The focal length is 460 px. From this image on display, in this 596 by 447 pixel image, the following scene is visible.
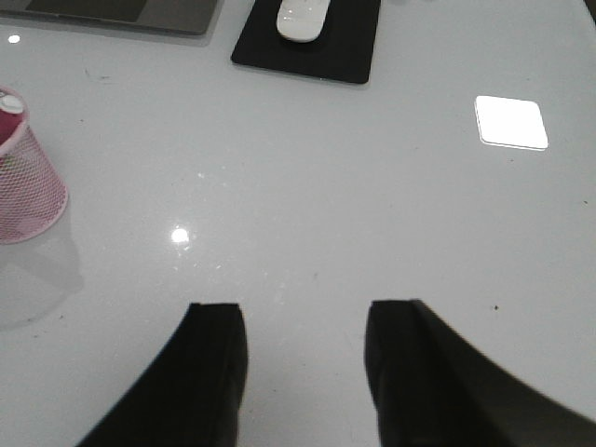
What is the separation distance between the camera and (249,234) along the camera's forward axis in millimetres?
406

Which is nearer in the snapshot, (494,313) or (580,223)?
(494,313)

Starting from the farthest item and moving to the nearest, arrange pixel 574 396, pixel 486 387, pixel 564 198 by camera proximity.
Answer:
pixel 564 198, pixel 574 396, pixel 486 387

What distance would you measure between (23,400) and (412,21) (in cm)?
58.7

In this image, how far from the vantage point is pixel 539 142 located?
19.33 inches

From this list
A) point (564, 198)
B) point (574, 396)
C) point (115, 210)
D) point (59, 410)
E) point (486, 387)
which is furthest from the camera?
point (564, 198)

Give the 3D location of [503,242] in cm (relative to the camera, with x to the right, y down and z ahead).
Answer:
(18.8, 2.7, 41.6)

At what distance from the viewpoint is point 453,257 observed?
1.325 feet

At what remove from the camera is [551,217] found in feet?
1.43

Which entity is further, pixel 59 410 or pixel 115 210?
pixel 115 210

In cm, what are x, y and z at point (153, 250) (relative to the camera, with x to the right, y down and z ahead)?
(-12.1, 3.3, 39.2)

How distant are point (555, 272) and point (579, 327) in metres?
0.05

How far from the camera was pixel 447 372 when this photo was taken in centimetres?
8.5

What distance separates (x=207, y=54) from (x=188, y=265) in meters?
0.28

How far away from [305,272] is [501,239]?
0.597ft

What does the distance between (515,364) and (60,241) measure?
380 millimetres

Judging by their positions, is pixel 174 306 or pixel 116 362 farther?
pixel 174 306

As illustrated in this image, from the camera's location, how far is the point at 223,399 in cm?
8.2

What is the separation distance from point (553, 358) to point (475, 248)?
10.5 cm

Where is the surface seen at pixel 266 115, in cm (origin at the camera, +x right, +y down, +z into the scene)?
(-3.1, -10.5, 49.3)

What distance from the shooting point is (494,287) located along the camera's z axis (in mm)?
390

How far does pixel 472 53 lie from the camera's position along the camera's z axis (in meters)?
0.58

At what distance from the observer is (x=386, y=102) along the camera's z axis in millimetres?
515
